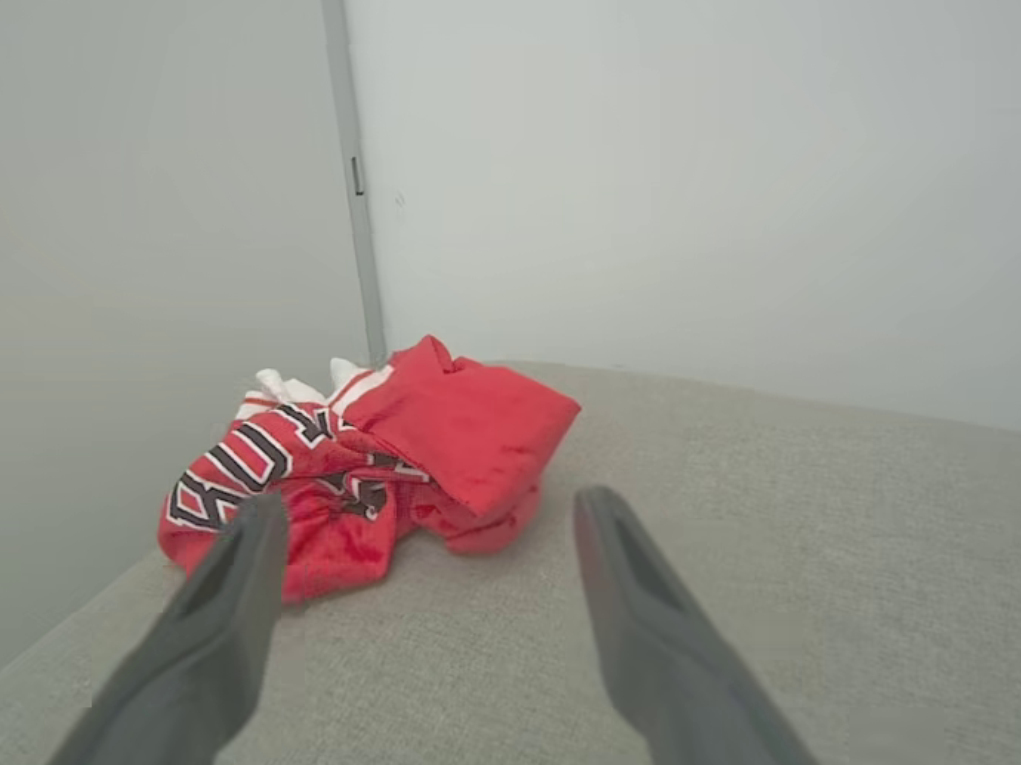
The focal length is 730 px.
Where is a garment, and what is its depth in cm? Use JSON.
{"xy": [367, 462], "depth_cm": 34.2}
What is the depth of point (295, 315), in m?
0.721
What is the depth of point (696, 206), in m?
0.618
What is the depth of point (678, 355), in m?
0.684
